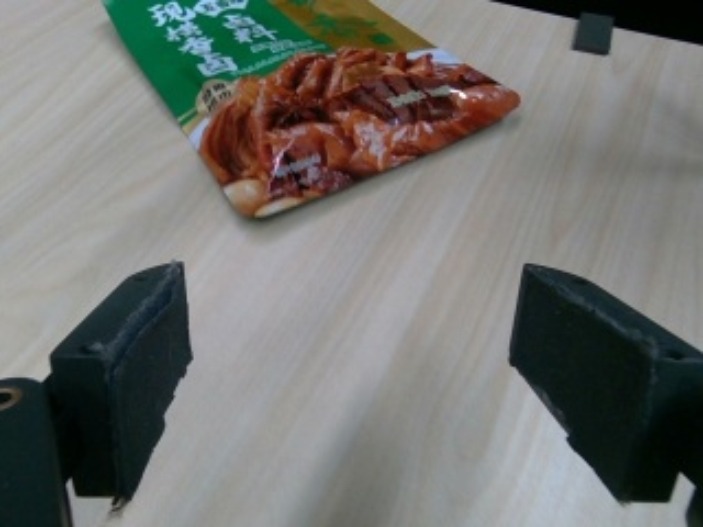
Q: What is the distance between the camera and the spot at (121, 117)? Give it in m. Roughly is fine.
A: Approx. 0.25 m.
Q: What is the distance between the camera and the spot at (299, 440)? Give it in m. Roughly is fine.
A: Approx. 0.16 m.
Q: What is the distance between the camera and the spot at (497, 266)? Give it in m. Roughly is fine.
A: Approx. 0.20 m.
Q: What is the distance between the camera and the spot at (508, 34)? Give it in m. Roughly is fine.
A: Approx. 0.31 m.
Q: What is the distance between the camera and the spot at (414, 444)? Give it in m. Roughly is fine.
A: Approx. 0.16 m.
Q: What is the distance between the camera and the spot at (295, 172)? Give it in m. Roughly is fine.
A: Approx. 0.22 m.
